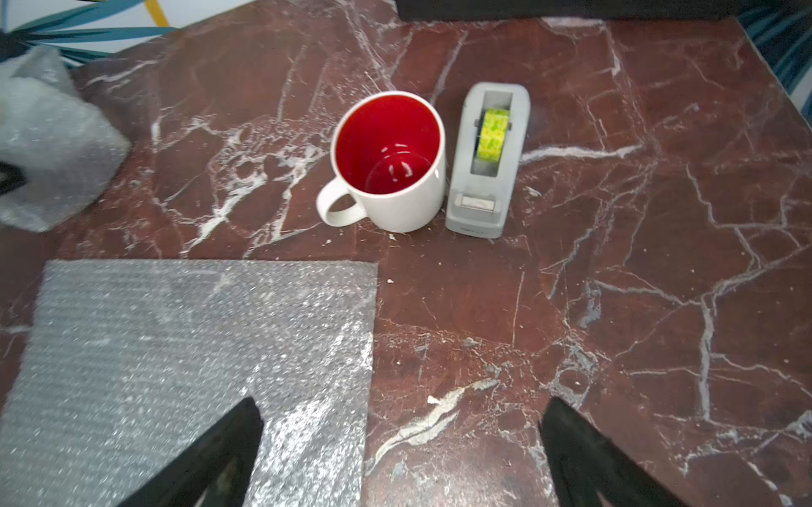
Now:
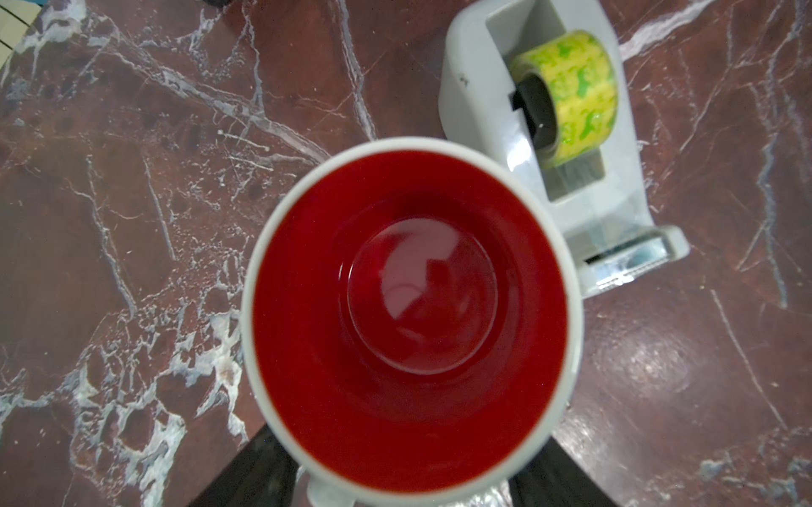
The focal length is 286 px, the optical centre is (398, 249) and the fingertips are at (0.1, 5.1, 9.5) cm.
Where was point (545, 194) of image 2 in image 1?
[470, 168]
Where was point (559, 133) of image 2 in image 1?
[480, 139]
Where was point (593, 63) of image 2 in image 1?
[502, 121]
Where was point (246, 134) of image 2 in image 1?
[376, 80]
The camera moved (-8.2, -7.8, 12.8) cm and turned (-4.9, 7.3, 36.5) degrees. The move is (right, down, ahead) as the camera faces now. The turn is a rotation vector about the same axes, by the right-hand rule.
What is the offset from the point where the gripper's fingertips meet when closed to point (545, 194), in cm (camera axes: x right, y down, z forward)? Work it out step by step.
Same point in image 1: (470, 168)
Lens distortion: small
Without the rotation = (470, 168) rotated by (4.9, -7.3, -36.5) degrees = (366, 127)
Shift in x = 366 - 545 = -179 px
Pixels from centre = 366 - 398 = -32 px
Depth = (focal length × move right - pixels from centre × move ahead) / shift = (286 × (-8.2) - (-32) × 12.8) / (-179) = (-2345.2 - (-409.6)) / (-179) = -1935.6 / (-179) = 10.8 cm
Right of the camera = (x - centre x) × depth / focal length = (545 - 398) × 10.8 / 286 = 5.6 cm
Down from the camera = (y - centre y) × depth / focal length = (194 - 249) × 10.8 / 286 = -2.1 cm
Offset = (right, down, depth) - fingertips = (5.6, -2.1, 10.8) - (0.1, 5.1, 9.5) = (5.5, -7.2, 1.3) cm
Between the fingers? no
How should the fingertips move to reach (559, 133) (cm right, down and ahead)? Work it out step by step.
Same point in image 1: (480, 139)
Lens distortion: small
Without the rotation = (480, 139) rotated by (4.9, -7.3, -36.5) degrees = (356, 96)
Shift in x = 356 - 559 = -203 px
Pixels from centre = 356 - 398 = -42 px
Depth = (focal length × move right - pixels from centre × move ahead) / shift = (286 × (-8.2) - (-42) × 12.8) / (-203) = (-2345.2 - (-537.6)) / (-203) = -1807.6 / (-203) = 8.9 cm
Right of the camera ≈ 5.0 cm
Down from the camera ≈ -3.4 cm
Offset = (right, down, depth) - fingertips = (5.0, -3.4, 8.9) - (0.1, 5.1, 9.5) = (4.9, -8.5, -0.6) cm
Between the fingers? no
